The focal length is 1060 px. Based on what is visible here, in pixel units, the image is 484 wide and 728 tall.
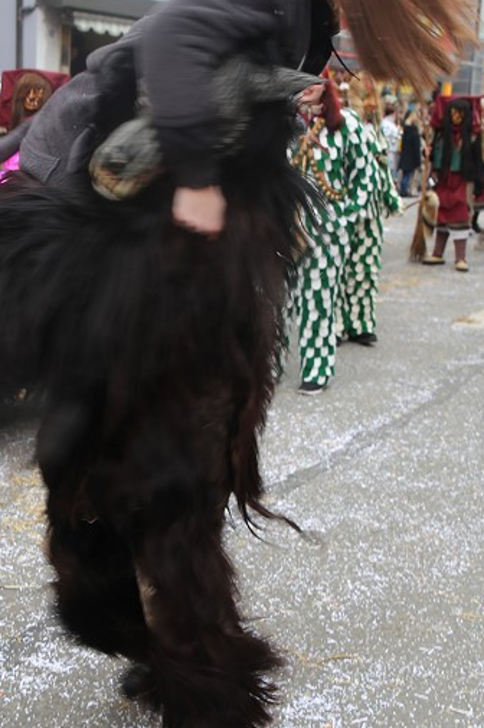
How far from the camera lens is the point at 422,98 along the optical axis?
2432 mm

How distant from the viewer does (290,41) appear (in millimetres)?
2124

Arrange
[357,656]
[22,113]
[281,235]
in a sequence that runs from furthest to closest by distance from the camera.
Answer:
[22,113] → [357,656] → [281,235]

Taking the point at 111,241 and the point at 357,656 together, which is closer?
the point at 111,241

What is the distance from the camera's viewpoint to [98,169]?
84.9 inches

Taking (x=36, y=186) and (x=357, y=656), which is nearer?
(x=36, y=186)

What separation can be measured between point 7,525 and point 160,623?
6.29 ft

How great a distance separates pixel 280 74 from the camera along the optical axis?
2.05 m

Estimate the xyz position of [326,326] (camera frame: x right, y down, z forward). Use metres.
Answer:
(0.51, -0.23, 6.62)

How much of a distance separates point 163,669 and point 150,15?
141 cm

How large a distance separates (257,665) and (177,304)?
3.16 ft

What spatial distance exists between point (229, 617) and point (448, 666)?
3.62 feet

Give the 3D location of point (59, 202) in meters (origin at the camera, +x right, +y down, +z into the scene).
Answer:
(-0.38, -0.33, 2.17)

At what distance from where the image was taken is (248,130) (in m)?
2.06

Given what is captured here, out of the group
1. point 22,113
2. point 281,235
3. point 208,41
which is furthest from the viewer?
point 22,113

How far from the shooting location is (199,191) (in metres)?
1.94

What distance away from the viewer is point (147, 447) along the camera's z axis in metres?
2.22

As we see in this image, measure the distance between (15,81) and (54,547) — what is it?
480cm

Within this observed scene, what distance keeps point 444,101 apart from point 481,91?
26.1m

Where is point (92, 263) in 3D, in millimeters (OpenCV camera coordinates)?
(-296, -199, 2074)

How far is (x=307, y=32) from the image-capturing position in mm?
2199

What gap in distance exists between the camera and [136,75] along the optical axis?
2.25m

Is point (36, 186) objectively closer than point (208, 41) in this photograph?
No
